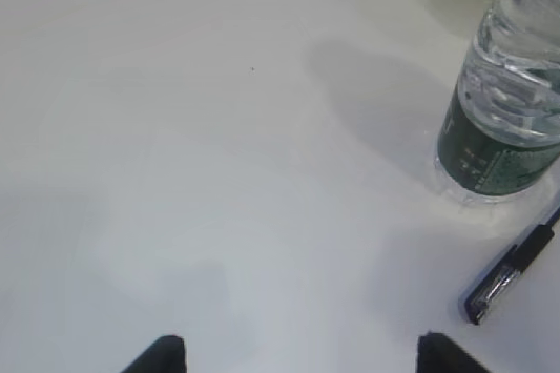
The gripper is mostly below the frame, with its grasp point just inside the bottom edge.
the bottle near (543, 65) relative offset (hand frame): 0.088 m right, 0.062 m up, 0.097 m forward.
Euclidean distance to the black pen near (519, 256) from fingertips: 0.209 m.
